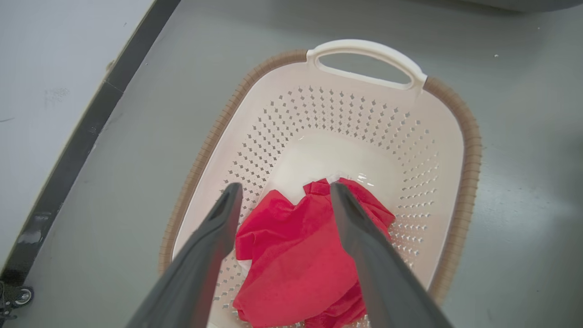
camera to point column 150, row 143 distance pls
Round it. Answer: The scene depth at point column 150, row 143 is 45 centimeters.
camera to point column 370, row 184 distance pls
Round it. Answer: The scene depth at point column 370, row 184 is 33 centimeters.
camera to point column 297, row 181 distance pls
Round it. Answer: The scene depth at point column 297, row 181 is 36 centimeters.
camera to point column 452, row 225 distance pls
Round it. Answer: The scene depth at point column 452, row 225 is 18 centimeters.
